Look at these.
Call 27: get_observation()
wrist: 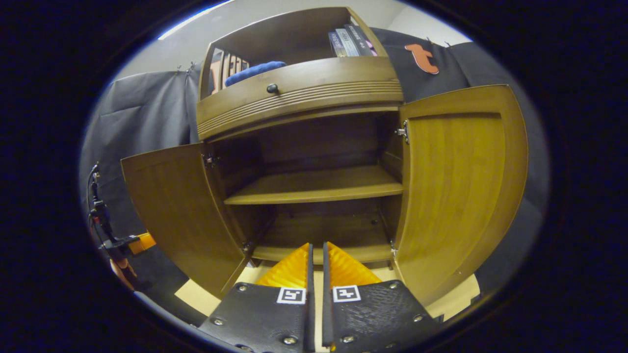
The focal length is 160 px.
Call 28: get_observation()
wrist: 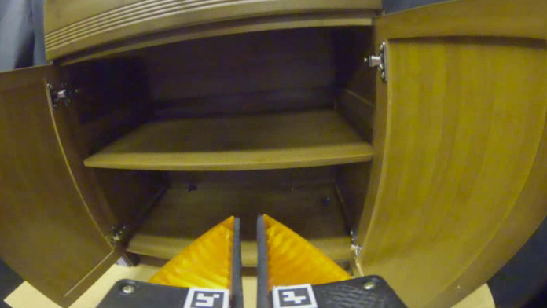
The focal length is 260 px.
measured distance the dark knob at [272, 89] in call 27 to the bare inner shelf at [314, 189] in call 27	31.2 centimetres
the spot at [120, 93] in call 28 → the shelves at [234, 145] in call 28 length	33.6 centimetres
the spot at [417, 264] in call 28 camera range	24.0 centimetres
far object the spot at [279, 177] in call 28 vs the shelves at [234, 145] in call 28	the spot at [279, 177] in call 28
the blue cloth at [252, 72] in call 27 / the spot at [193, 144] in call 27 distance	26.8 centimetres
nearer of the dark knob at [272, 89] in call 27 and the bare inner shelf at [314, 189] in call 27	the dark knob
